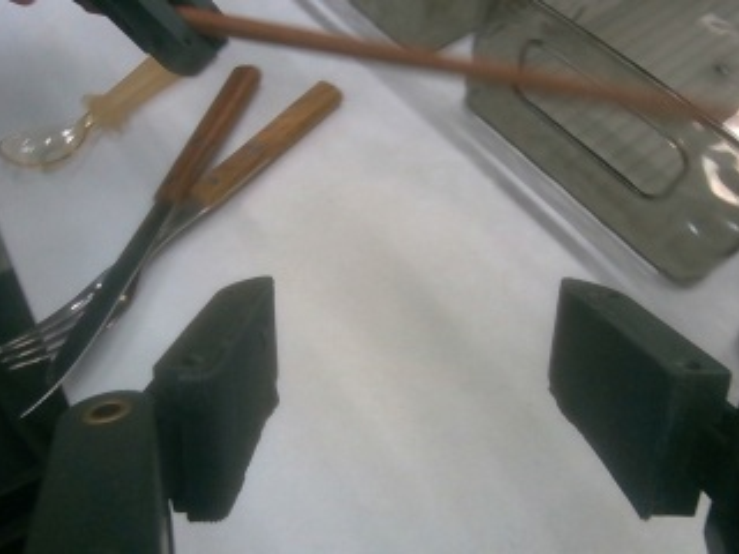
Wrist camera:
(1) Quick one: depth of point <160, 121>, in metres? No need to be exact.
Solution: around 0.28m
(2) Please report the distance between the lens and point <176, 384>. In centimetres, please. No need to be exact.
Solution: around 7cm
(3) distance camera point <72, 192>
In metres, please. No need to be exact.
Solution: around 0.25m
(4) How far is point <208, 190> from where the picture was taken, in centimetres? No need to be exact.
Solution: around 24cm
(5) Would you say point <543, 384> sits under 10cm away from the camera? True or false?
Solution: false
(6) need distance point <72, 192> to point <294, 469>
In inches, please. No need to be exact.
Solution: around 7in
